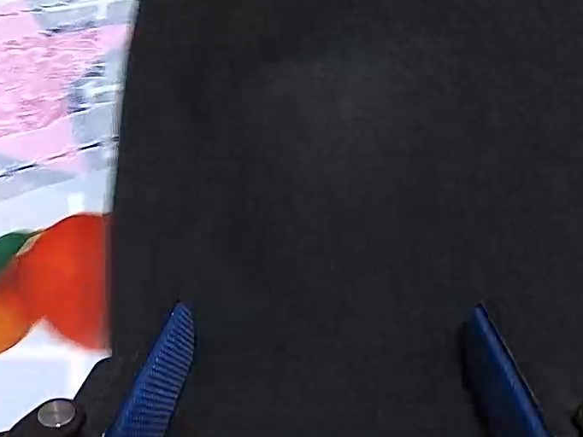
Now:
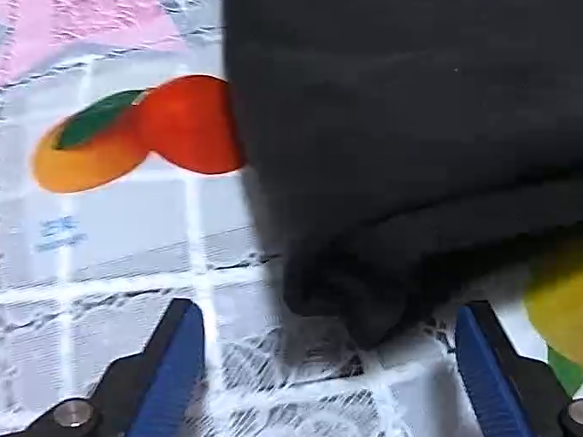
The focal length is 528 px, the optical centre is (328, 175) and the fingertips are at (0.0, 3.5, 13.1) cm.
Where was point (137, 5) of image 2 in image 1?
[41, 98]
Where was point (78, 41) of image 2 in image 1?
out of view
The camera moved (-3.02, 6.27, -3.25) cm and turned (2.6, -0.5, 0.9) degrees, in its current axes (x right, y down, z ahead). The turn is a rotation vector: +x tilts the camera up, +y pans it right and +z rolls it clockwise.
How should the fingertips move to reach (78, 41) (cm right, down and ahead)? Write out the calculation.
Match in image 1: out of view, so can't triangulate
Depth by eye ≈ 22.3 cm
Right of the camera ≈ -11.8 cm
Down from the camera ≈ -6.4 cm
Offset = (right, down, depth) - fingertips = (-11.8, -6.4, 22.3) - (0.0, 3.5, 13.1) = (-11.8, -9.9, 9.2) cm
Is that point where the fingertips would close? no
